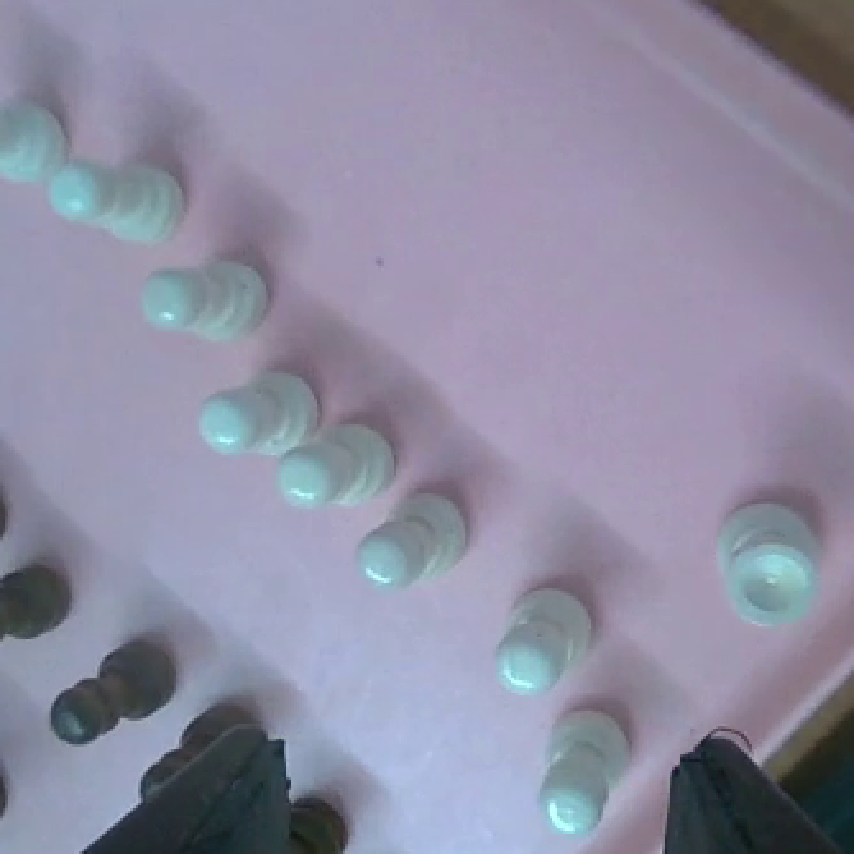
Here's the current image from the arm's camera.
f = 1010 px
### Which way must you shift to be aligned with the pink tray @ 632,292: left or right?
right

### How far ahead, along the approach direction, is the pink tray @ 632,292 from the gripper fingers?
4in

